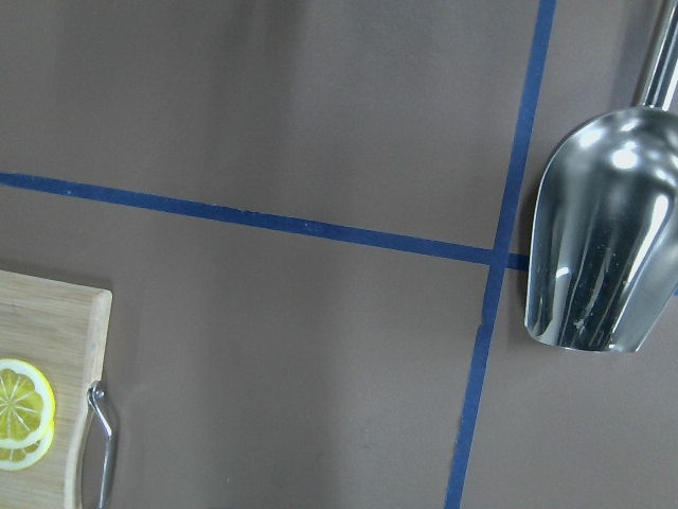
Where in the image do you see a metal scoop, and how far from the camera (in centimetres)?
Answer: 599,227, 29.6 centimeters
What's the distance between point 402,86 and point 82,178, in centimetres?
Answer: 22.2 centimeters
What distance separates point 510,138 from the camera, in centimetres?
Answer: 31.3 centimeters
